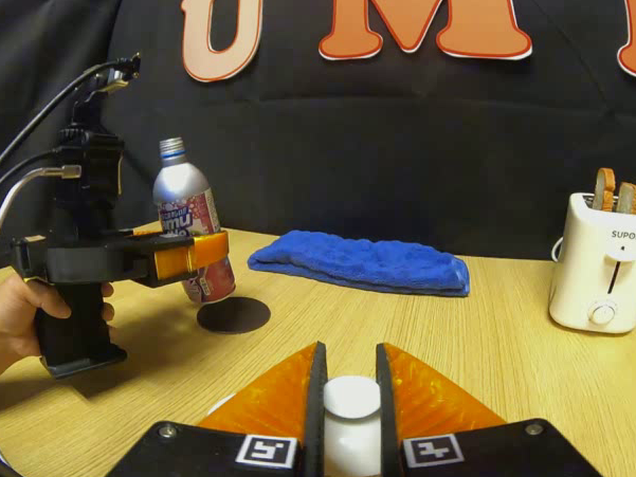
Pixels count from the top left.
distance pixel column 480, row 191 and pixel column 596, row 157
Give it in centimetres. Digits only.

21.5

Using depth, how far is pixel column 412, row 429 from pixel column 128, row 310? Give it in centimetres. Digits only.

45.1

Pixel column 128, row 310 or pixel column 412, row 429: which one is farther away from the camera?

pixel column 128, row 310

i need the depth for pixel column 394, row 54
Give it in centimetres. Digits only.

47.6

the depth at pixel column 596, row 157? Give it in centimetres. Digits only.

38.6

